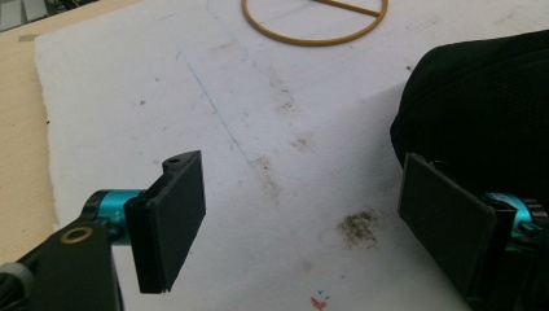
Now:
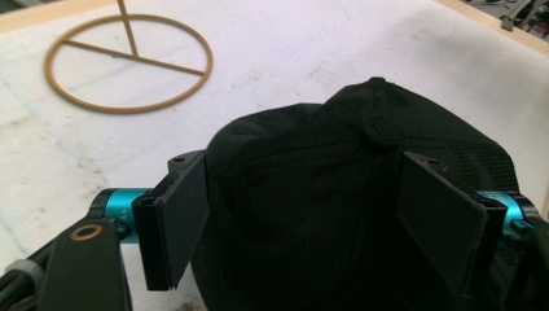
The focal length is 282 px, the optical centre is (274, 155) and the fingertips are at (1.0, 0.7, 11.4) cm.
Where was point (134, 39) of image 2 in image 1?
out of view
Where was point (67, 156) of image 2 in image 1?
[262, 75]
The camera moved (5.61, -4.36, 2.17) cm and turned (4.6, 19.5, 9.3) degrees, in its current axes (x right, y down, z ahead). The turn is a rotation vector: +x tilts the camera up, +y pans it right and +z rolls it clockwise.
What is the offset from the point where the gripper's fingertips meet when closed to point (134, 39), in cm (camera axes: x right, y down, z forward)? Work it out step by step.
In image 1: out of view, so can't triangulate
Estimated depth ≈ 28.6 cm
Right of the camera ≈ -14.4 cm
Down from the camera ≈ -11.9 cm
Offset = (right, down, depth) − fingertips = (-14.4, -11.9, 28.6) − (1.0, 0.7, 11.4) = (-15.4, -12.6, 17.2) cm
Would the fingertips close on that exact spot? no
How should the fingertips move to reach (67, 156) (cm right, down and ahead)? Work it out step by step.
In image 1: (262, 75)
Lens distortion: small
Corrected for the turn = (262, 75) rotated by (-4.6, -19.5, -9.3) degrees = (150, 105)
Parallax in x = 150 − 67 = 83 px
Pixels from centre = 150 − 274 = -124 px
Depth = (focal length × move right − pixels from centre × move ahead) ÷ parallax = (282 × 5.61 − (-124) × 2.17) ÷ 83 = (1582.02 − (-269.08)) ÷ 83 = 1851.1 ÷ 83 = 22.3 cm
Right of the camera ≈ -16.5 cm
Down from the camera ≈ 0.0 cm
Offset = (right, down, depth) − fingertips = (-16.5, 0.0, 22.3) − (1.0, 0.7, 11.4) = (-17.5, -0.7, 10.9) cm
Would the fingertips close on that exact spot? no
